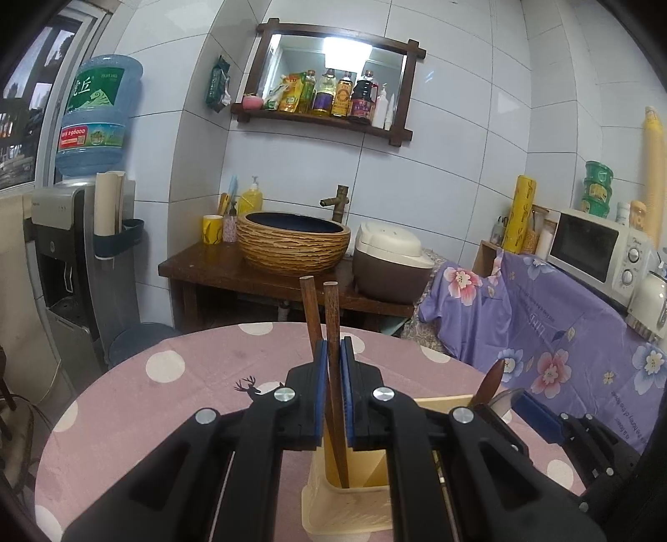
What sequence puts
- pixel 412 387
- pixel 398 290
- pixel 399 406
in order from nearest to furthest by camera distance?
1. pixel 399 406
2. pixel 412 387
3. pixel 398 290

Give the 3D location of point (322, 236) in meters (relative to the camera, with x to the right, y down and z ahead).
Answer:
(-0.033, -0.121, 0.703)

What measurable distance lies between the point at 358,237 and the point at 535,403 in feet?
2.106

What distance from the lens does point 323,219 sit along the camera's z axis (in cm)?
108.8

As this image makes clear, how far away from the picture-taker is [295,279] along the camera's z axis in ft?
2.427

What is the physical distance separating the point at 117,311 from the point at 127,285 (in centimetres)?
9.9

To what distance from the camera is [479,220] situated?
3.625 feet

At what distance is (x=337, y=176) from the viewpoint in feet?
3.361

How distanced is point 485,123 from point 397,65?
0.509m

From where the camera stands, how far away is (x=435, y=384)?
0.404 metres

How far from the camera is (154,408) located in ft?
0.791

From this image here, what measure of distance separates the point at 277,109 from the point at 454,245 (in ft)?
3.315

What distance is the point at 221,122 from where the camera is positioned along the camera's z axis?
826 mm

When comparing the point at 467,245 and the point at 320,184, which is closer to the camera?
the point at 320,184

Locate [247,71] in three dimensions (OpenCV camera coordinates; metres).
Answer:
(-0.387, -0.929, 0.807)

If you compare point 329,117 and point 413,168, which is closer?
point 329,117

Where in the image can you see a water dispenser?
[79,234]

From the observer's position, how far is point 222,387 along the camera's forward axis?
31.7 centimetres
